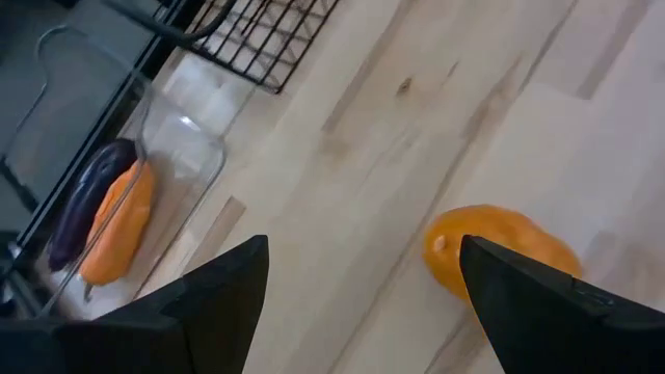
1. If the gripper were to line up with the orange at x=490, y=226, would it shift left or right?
Right!
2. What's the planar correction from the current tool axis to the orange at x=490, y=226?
Right by 8.1 cm, down by 3.2 cm.
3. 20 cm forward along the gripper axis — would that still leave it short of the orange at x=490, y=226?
No.
